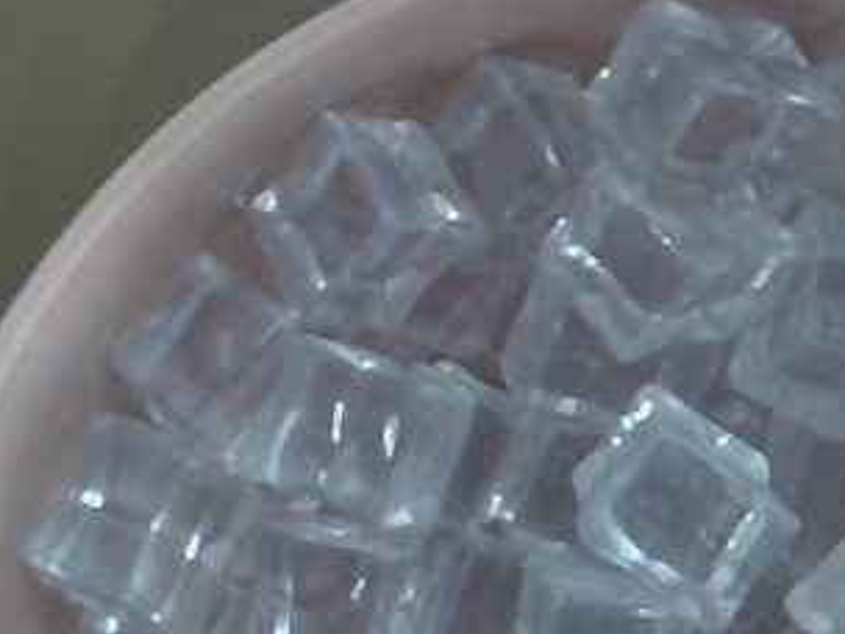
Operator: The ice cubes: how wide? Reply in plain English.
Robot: Probably around 2.7 centimeters.
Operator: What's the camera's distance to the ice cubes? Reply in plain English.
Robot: The depth is 17.3 centimeters.
